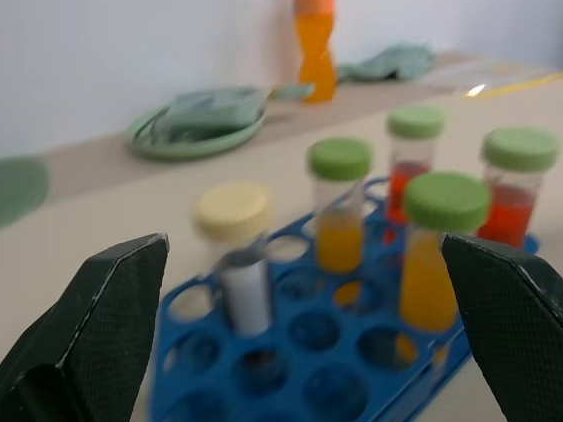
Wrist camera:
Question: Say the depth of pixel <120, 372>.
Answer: Around 7.0 centimetres.

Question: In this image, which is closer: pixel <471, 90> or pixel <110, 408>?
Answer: Pixel <110, 408>.

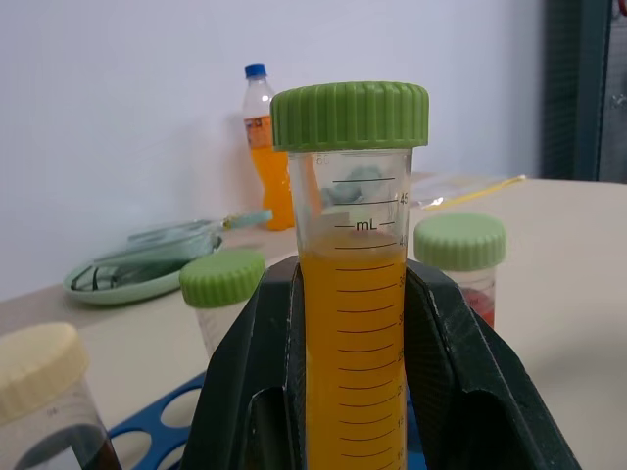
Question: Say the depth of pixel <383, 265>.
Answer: Around 8.3 centimetres.

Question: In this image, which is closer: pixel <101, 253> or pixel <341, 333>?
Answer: Pixel <341, 333>.

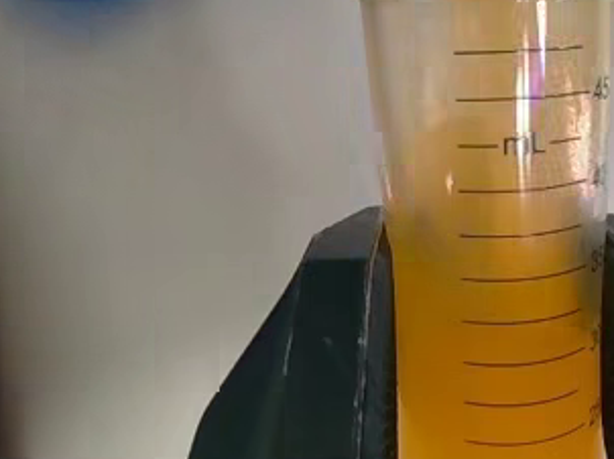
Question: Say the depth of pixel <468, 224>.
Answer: Around 8.1 centimetres.

